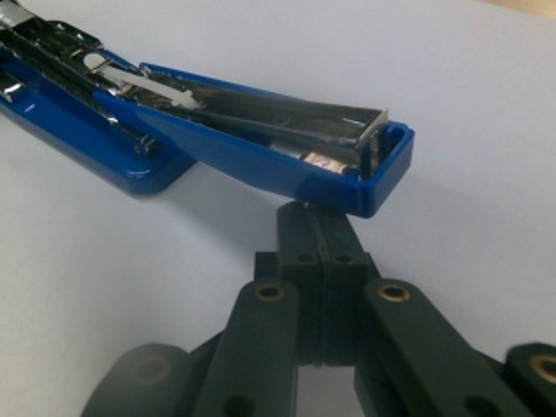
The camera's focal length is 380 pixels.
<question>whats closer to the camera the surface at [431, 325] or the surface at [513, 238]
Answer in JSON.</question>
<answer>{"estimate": "surface at [431, 325]"}</answer>
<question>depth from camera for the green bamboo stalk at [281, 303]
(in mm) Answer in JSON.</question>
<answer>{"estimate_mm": null}</answer>
